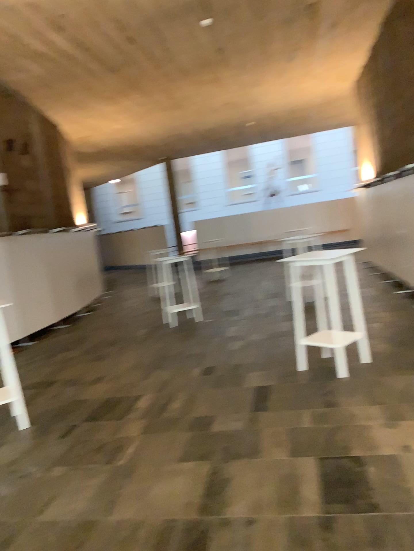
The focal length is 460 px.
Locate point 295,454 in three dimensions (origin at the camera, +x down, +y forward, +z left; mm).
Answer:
(1246, 3066, -602)

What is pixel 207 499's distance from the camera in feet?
8.86

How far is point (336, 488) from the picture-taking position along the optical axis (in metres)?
2.62

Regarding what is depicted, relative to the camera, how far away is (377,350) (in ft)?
16.2

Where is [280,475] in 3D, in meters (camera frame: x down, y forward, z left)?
(1.29, 2.84, -0.46)

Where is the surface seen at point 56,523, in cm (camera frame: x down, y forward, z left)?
(150, 270, 89)

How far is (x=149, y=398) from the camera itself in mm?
4473

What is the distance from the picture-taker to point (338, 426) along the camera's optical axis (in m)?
3.37

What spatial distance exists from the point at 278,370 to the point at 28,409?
103 inches

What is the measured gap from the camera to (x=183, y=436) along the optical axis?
11.7ft

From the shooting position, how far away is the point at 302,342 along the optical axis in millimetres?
4793

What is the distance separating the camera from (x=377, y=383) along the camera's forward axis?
4.08m

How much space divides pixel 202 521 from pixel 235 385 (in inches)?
80.2

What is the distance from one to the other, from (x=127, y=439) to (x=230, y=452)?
92 cm

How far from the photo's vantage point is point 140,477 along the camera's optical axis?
10.0ft
